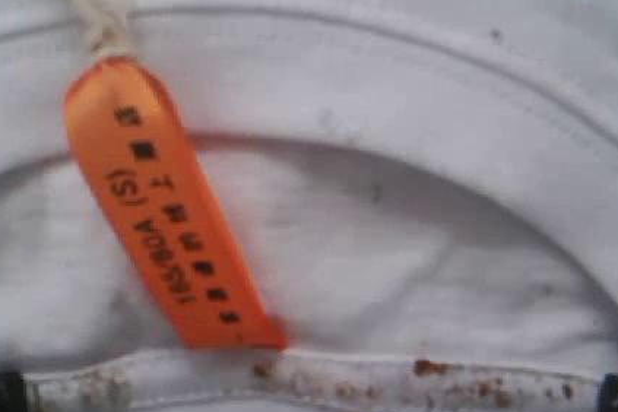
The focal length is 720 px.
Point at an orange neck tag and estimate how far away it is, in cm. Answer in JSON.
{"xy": [174, 230], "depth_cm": 9.4}
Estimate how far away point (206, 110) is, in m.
0.10
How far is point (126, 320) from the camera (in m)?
0.11
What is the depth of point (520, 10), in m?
0.10
